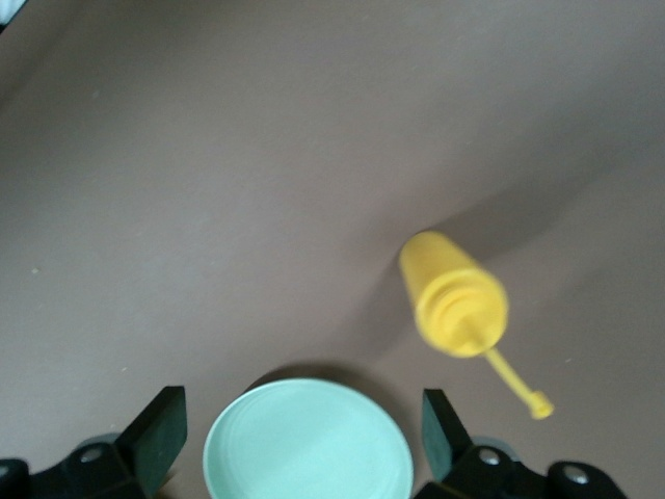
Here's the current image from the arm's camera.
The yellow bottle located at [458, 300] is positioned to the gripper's right.
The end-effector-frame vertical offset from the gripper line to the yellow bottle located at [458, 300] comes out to 30mm up.
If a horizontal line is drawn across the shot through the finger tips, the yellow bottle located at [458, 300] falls above it.
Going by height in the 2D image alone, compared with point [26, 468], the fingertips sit higher.
